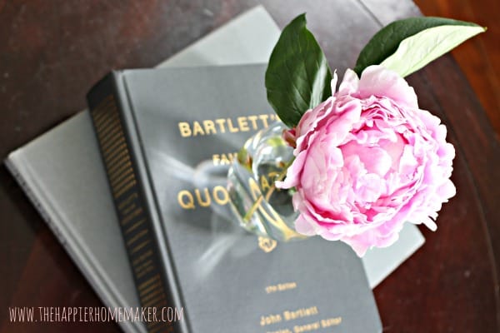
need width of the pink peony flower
5 in.
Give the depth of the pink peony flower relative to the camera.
26 in.
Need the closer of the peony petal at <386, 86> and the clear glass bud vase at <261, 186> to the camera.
The peony petal.
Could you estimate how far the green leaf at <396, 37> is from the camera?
29 in.
